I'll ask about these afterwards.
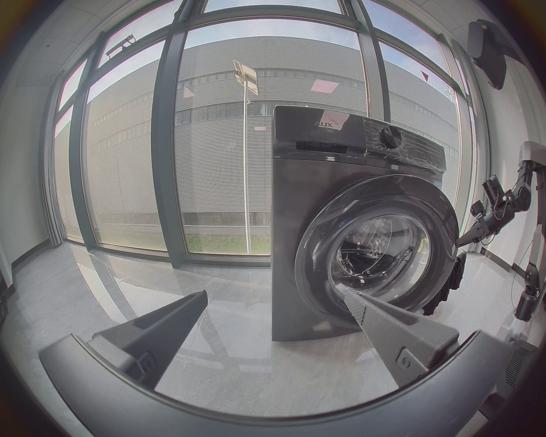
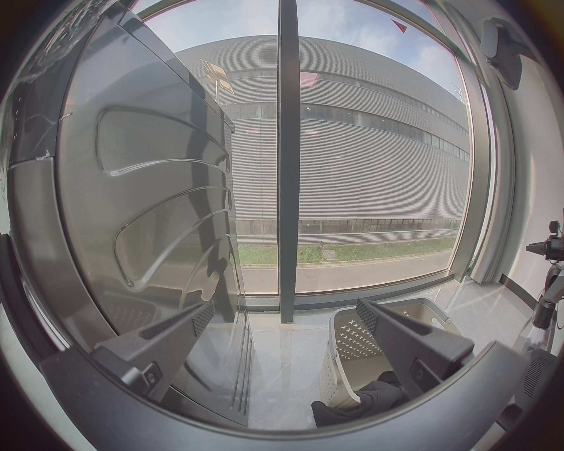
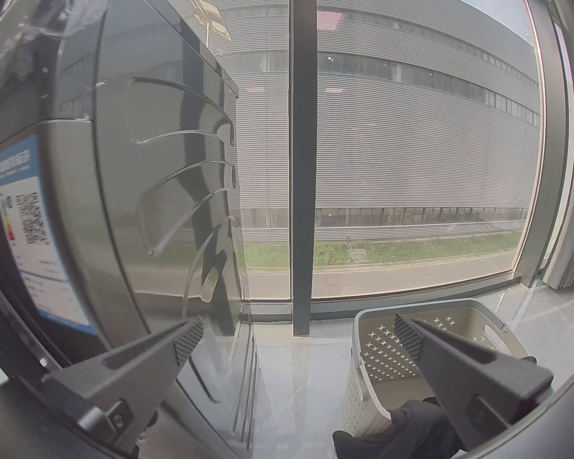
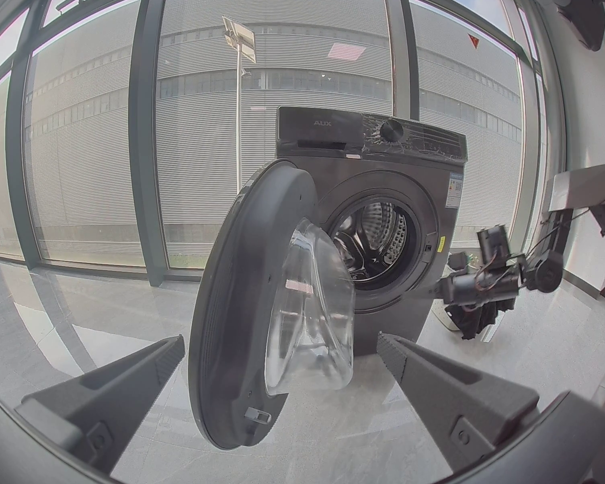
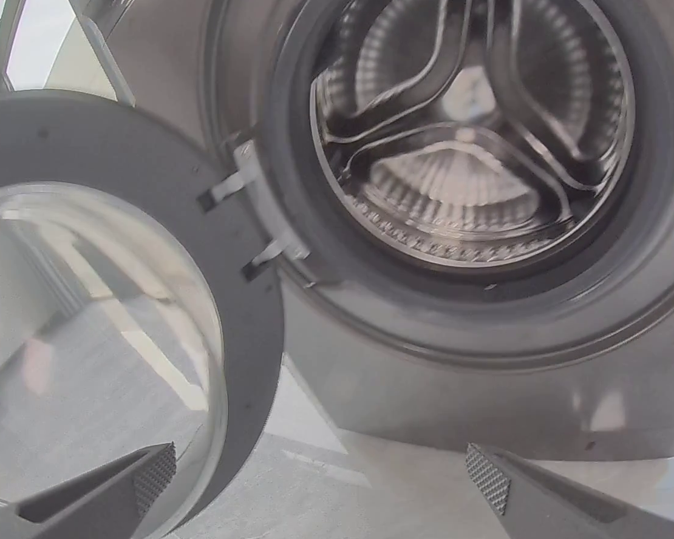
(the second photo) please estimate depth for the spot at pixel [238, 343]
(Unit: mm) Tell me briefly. About 326 mm.
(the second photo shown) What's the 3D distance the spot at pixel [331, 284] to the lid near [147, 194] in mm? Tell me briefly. My estimate is 910 mm.
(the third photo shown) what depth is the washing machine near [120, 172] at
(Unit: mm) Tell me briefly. 99 mm or so.
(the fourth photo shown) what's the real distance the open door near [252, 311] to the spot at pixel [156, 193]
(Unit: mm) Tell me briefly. ~1226 mm
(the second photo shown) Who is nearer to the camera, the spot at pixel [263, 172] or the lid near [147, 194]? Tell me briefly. Looks like the lid near [147, 194].
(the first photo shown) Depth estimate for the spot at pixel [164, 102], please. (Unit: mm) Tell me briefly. That's 671 mm.
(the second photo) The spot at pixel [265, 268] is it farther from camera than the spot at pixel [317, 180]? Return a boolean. true
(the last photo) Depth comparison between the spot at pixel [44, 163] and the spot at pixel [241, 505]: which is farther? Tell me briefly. The spot at pixel [241, 505] is further.
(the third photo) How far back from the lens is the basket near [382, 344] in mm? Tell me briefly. Estimated at 463 mm.
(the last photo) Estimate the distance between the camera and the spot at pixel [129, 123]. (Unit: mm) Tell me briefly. Roughly 201 mm from the viewpoint.
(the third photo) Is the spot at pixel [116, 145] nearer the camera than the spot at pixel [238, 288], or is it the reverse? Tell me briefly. Closer: the spot at pixel [116, 145]
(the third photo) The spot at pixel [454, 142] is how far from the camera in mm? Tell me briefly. That's 647 mm.
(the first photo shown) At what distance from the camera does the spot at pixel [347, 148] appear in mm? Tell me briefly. About 285 mm from the camera.
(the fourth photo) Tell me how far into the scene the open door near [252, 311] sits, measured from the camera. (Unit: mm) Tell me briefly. It's about 158 mm away.
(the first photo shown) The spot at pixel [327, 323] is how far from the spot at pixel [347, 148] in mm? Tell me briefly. Around 596 mm.
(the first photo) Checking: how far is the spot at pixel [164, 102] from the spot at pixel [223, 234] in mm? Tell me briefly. The distance is about 1023 mm.
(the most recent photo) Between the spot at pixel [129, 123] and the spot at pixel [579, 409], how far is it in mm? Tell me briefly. 520 mm or so.
